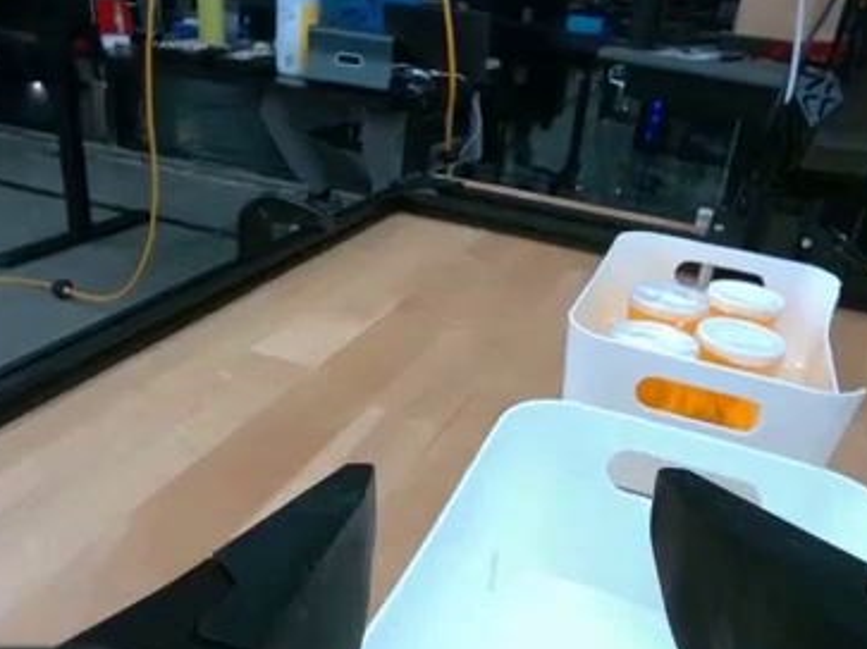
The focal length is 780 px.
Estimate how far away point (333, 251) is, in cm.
67.3
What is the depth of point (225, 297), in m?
0.554
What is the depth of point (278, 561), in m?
0.076
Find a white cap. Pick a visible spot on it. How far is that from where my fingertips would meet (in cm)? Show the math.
Where the fingertips would meet: pixel (520, 507), depth ~ 11.0 cm
White cap: pixel (736, 340), depth ~ 40.4 cm
Forward = object depth - fingertip depth = 40.4 - 11.0 = 29.4 cm
Right of the fingertips ~ 14.1 cm
Down from the fingertips ~ -3.6 cm
Distance = sqrt(forward**2 + right**2 + down**2) = sqrt(29.4**2 + 14.1**2 + (-3.6)**2) = 32.8 cm
